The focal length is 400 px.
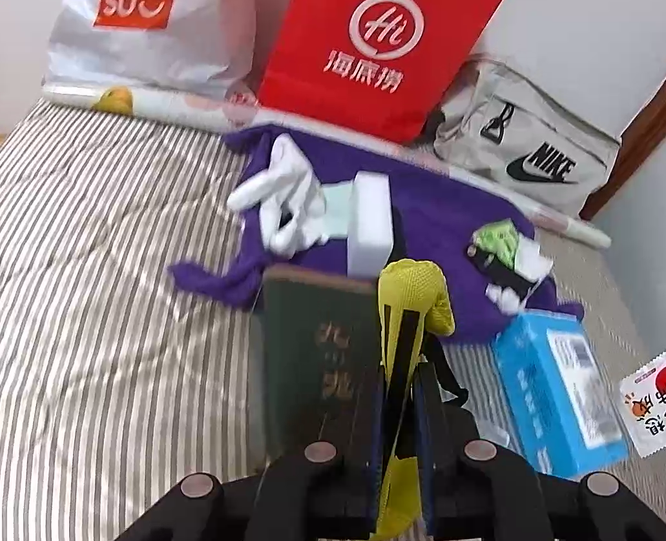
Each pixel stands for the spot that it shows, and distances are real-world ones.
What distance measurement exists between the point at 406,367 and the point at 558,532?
2.42 inches

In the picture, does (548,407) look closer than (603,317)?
Yes

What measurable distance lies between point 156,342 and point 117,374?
0.037 metres

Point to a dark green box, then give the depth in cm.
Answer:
(312, 355), 21.9 cm

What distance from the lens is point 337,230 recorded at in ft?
1.210

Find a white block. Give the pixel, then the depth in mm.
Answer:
(371, 232), 314 mm

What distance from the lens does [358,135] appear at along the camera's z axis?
0.448m

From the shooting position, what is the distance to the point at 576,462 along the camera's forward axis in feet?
0.768

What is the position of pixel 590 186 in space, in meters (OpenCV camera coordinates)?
(0.421, -0.143, 0.549)

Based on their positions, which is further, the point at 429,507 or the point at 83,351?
the point at 83,351

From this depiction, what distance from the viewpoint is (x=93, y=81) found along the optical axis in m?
0.341

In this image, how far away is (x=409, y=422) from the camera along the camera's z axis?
4.17 inches

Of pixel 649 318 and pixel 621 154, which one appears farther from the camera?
pixel 621 154

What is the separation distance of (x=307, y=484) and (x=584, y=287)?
591 mm

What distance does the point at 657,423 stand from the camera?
0.188 m

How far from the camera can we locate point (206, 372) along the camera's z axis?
0.255 meters

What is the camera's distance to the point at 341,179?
0.425m

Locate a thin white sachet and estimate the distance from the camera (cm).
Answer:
(661, 400), 18.9 cm

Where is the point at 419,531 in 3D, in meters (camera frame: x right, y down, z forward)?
(0.053, 0.181, 0.227)

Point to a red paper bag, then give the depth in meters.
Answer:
[377,26], 0.391 meters

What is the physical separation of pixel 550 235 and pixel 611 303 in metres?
0.156
